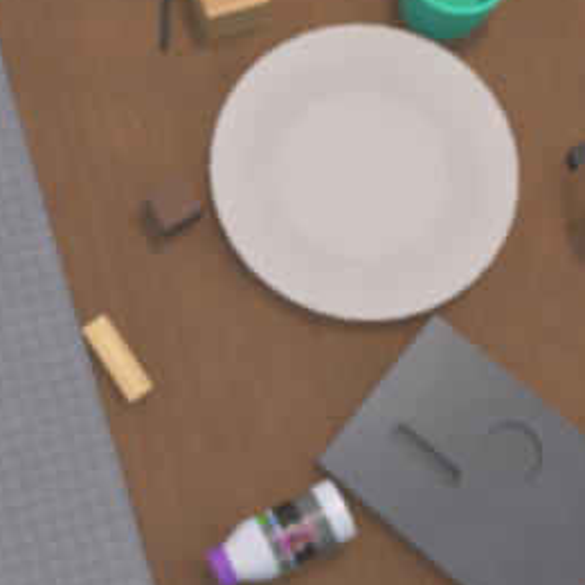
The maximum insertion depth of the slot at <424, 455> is 1.2 centimetres.
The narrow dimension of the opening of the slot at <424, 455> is 1.6 centimetres.
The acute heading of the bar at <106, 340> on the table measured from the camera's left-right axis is 55°.
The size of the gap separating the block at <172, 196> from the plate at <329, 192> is 1.2 centimetres.
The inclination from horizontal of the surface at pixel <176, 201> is 0°.
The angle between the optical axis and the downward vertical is 11°.
